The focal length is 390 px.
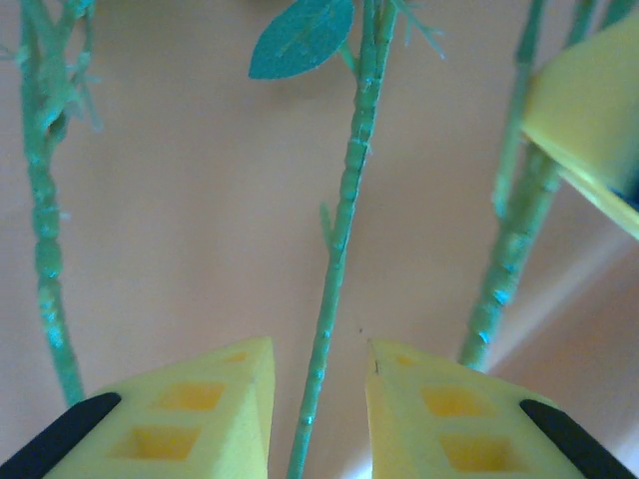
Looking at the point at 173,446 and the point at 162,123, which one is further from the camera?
the point at 162,123

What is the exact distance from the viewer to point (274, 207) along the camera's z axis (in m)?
0.124

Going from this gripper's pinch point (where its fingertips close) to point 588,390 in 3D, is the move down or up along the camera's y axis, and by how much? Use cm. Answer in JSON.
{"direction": "down", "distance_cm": 2.6}

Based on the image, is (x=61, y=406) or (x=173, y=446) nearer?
(x=173, y=446)

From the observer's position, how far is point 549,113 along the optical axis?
0.077 metres

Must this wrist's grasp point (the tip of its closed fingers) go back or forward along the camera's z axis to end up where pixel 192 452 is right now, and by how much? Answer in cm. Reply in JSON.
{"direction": "back", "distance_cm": 4.3}

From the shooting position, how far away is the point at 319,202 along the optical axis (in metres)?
0.125

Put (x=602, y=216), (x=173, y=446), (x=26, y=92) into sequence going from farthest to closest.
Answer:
(x=602, y=216)
(x=26, y=92)
(x=173, y=446)

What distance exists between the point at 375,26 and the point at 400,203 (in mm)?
57

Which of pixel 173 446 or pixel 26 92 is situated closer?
pixel 173 446

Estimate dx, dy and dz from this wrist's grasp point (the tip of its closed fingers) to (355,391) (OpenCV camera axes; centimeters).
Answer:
(1.2, 2.1, 3.4)

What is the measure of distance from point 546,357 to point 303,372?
8.7 cm

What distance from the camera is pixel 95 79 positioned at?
0.376 feet

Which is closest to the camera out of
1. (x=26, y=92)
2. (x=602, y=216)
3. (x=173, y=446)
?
(x=173, y=446)

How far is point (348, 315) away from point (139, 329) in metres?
0.066

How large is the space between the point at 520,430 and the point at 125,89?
129 mm

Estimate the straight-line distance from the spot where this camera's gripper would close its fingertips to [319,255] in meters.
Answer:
0.039

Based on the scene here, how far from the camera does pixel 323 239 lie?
0.413ft

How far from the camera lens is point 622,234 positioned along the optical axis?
13.8 cm

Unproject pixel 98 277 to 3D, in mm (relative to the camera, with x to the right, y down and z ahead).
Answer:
(-67, 12, 119)

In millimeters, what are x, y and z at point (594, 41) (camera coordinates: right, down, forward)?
(51, -37, 72)

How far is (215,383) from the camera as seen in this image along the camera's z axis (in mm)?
70

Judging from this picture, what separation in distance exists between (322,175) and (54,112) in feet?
0.267

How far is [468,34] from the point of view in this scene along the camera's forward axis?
0.418ft

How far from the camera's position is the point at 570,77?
7.5 cm

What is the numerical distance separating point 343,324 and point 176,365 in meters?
0.064

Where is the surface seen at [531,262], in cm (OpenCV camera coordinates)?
(7.4, 0.9, 13.5)
